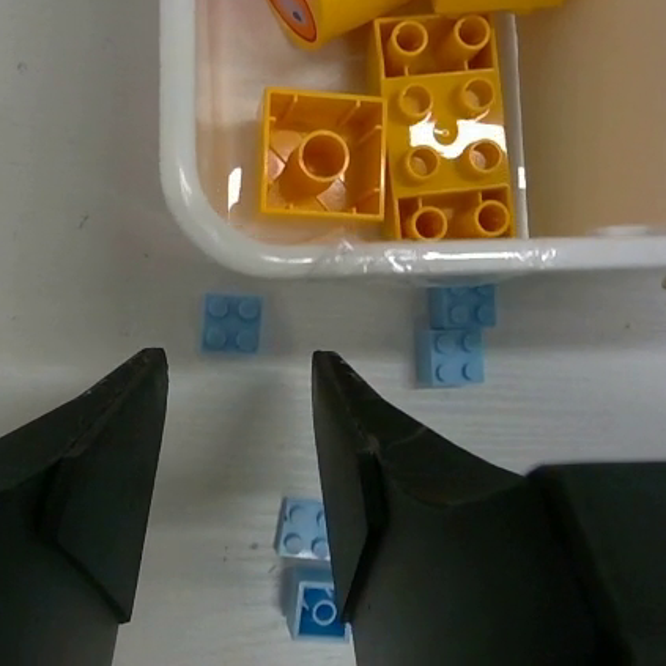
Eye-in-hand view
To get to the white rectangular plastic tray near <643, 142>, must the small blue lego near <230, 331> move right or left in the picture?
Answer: right
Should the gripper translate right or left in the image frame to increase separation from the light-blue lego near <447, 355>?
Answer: left
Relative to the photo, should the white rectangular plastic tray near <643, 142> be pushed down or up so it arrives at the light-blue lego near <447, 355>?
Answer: down
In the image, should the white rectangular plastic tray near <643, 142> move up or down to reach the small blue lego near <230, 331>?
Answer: down
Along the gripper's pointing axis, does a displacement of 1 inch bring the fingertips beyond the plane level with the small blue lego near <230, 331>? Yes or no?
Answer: yes
